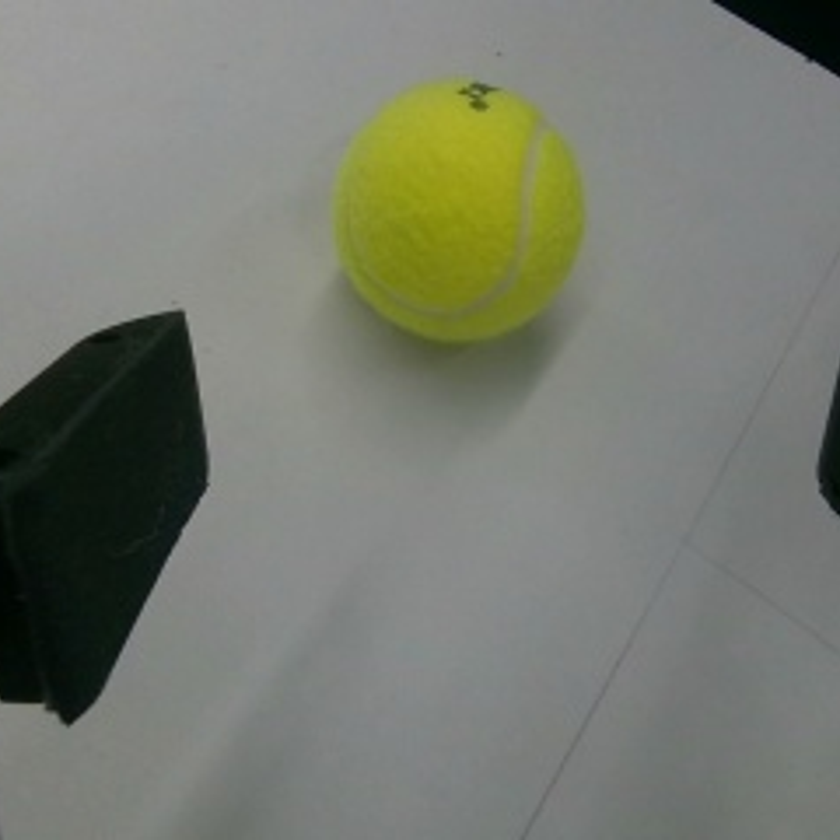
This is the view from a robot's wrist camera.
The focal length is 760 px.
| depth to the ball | 17.4 cm. |
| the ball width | 6.3 cm. |
